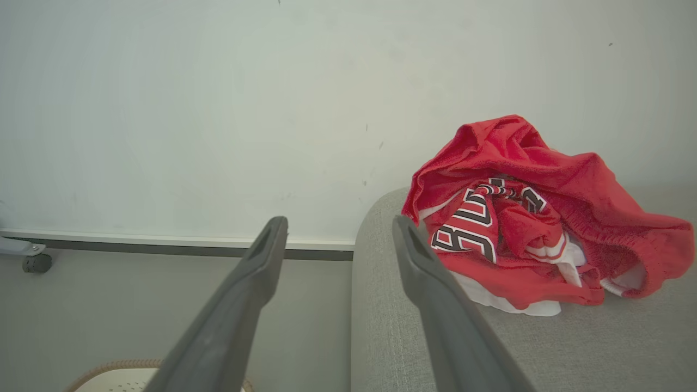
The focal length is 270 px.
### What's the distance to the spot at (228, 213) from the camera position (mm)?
~670 millimeters.

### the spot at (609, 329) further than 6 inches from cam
Yep.

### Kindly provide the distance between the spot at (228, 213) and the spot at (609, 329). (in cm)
~70.6 centimeters.

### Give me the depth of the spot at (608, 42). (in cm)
~41.0 centimeters.

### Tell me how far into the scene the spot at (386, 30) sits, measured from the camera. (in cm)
~43.0 centimeters.

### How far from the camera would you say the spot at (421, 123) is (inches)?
~20.3 inches.

